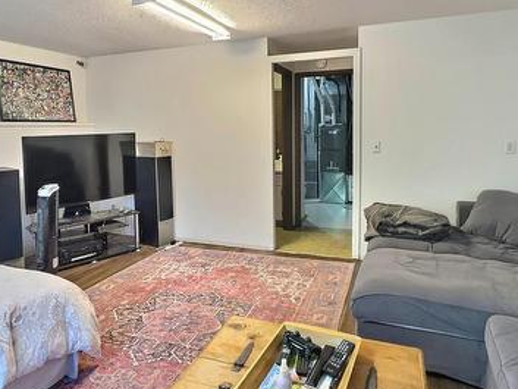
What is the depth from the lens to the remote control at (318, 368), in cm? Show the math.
Edge pixels: (330, 345), (309, 385)
Physical span across the line of sight ≈ 17.2 cm
Apparent span = √((330 − 309)² + (385 − 345)²) = 45 px
Focal length ≈ 390 px
Distance from the camera = focal length × physical span / apparent span = 390 × 17.2 / 45 = 149.1 cm
